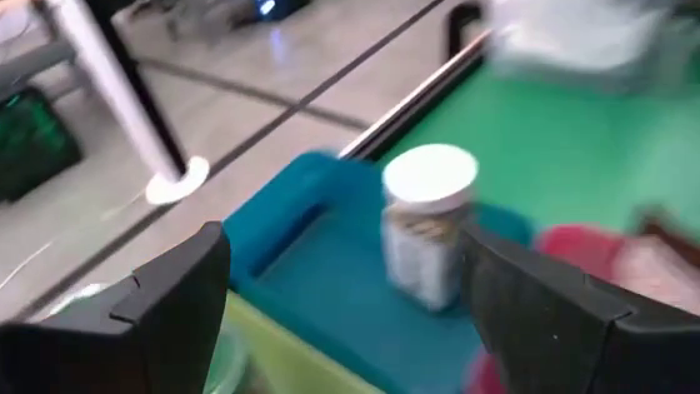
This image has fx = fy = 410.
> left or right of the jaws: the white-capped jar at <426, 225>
Going by the photo, right.
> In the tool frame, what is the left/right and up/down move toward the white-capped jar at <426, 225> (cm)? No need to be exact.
It's 6 cm right and 5 cm down.
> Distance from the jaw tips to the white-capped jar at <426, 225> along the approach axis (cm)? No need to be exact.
Close to 10 cm.
